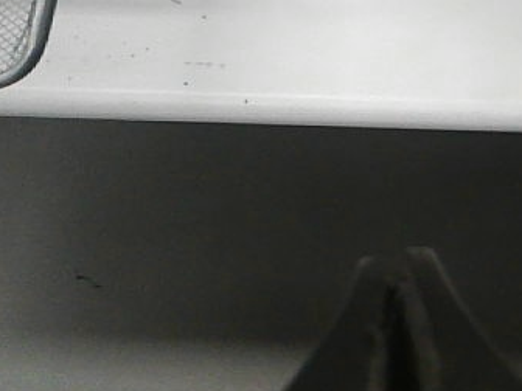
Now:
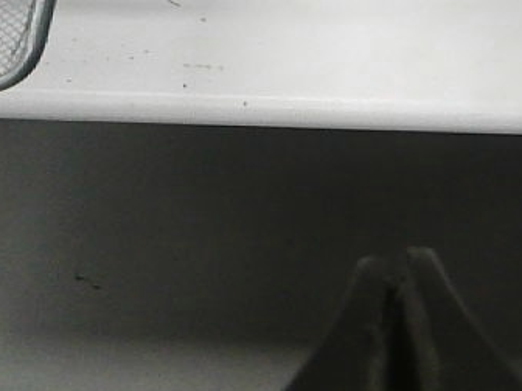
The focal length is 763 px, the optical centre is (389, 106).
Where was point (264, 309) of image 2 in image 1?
[264, 308]
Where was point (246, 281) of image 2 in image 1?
[246, 280]
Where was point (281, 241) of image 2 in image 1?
[281, 240]
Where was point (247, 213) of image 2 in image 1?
[247, 212]
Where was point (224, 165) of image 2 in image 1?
[224, 164]
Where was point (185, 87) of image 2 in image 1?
[186, 85]
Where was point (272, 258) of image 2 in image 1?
[272, 257]
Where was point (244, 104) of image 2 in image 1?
[245, 102]
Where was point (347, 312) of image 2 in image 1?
on the gripper
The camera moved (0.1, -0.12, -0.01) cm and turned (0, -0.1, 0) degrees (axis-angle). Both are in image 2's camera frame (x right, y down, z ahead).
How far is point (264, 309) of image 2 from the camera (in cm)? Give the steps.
Same point in image 1: (264, 308)
Lens distortion: small
Without the rotation = (264, 308) rotated by (0, 0.1, 0) degrees = (265, 308)
Disparity in x = 265 - 264 = 1 px, too small to triangulate
Estimated depth ~ 103.5 cm
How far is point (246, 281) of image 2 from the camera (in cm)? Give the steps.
Same point in image 1: (246, 280)
Lens distortion: small
Without the rotation = (246, 280) rotated by (0, 0.1, 0) degrees = (247, 280)
Disparity in x = 247 - 246 = 1 px, too small to triangulate
Estimated depth ~ 104.8 cm
